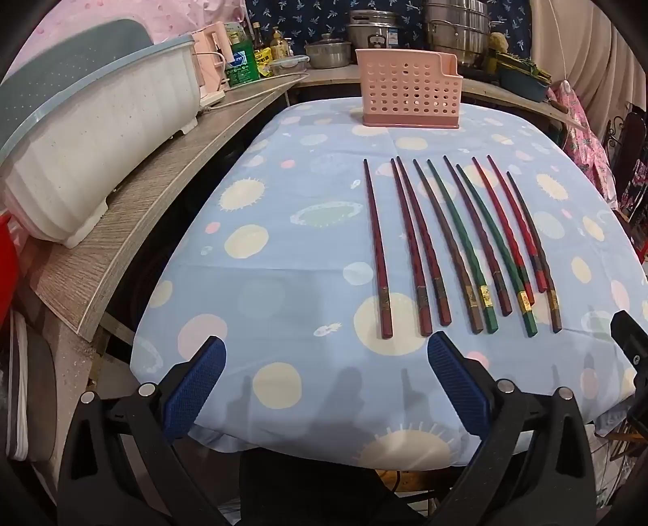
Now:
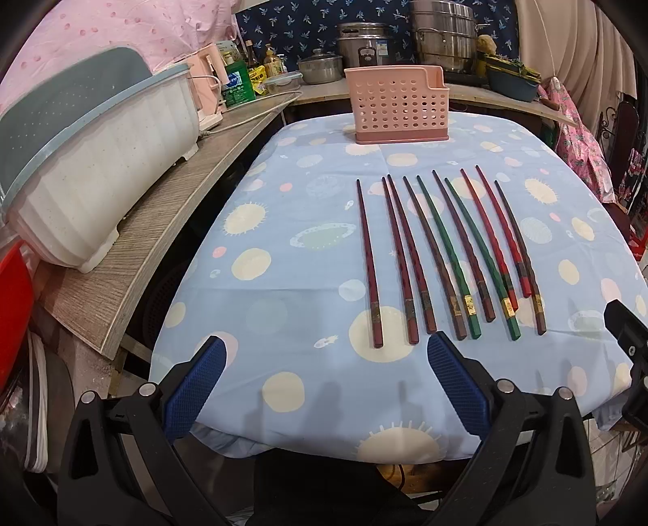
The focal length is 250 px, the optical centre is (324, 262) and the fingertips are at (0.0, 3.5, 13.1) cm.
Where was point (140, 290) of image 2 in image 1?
[124, 265]
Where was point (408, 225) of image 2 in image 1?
[419, 207]
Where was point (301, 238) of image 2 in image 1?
[303, 215]
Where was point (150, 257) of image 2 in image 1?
[137, 229]
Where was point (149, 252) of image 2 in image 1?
[136, 224]
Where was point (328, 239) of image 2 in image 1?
[333, 217]
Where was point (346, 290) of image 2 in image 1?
[351, 273]
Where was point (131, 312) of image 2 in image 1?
[112, 288]
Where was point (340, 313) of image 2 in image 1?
[343, 298]
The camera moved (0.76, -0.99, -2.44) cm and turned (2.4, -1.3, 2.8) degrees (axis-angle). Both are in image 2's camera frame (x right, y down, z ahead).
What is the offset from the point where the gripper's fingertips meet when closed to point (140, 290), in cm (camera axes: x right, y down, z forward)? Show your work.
Same point in image 1: (124, 265)
Lens distortion: too large to triangulate
Estimated depth: about 20.8 cm
Right of the camera: about -19.3 cm
Down from the camera: about 2.9 cm
From the fingertips = (right, down, depth) - fingertips = (-19.3, 2.9, 20.8) - (0.0, 3.5, 13.1) = (-19.3, -0.6, 7.7) cm
If I closed now, would that point be between the fingertips? no
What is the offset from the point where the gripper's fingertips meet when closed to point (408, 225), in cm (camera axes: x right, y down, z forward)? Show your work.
Same point in image 1: (419, 207)
Lens distortion: too large to triangulate
Estimated depth: about 26.7 cm
Right of the camera: about 9.3 cm
Down from the camera: about -4.2 cm
From the fingertips = (right, down, depth) - fingertips = (9.3, -4.2, 26.7) - (0.0, 3.5, 13.1) = (9.3, -7.7, 13.6) cm
If I closed now, would that point be between the fingertips? no
